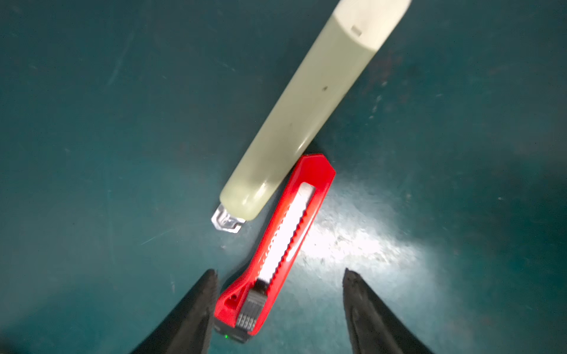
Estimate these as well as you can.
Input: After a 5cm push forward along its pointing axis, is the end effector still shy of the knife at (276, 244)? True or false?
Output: False.
